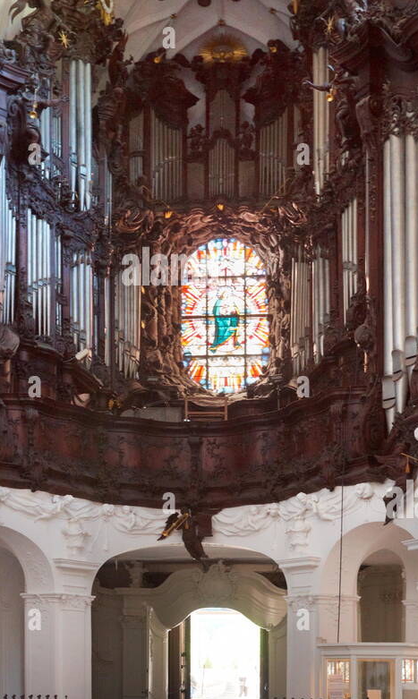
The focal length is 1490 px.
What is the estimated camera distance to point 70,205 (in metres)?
24.6

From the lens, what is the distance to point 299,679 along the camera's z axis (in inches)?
845

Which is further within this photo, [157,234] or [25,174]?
[157,234]

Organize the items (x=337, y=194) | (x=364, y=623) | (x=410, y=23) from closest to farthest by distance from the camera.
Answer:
(x=410, y=23) → (x=337, y=194) → (x=364, y=623)

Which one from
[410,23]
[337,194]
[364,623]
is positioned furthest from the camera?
[364,623]

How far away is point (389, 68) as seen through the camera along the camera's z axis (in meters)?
20.6

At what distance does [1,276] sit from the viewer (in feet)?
71.2

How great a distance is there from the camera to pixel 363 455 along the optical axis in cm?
2038

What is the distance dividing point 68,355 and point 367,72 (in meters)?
6.41

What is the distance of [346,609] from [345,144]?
6.82 metres

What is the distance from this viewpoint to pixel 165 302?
89.8ft

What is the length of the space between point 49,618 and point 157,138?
1038 cm

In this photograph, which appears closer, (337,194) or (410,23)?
(410,23)

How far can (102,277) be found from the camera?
26.2m

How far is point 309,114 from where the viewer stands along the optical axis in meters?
26.4

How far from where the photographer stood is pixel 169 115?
28280 mm

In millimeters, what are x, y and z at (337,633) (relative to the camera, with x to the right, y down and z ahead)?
(1830, 4031, 21332)

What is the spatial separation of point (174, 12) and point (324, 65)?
14.0ft

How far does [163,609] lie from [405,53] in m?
12.2

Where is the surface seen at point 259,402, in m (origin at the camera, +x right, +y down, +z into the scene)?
(0.83, 0.87, 24.71)

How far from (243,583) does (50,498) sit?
7.25m

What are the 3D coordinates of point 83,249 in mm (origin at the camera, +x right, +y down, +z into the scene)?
(-2122, -1698, 25154)
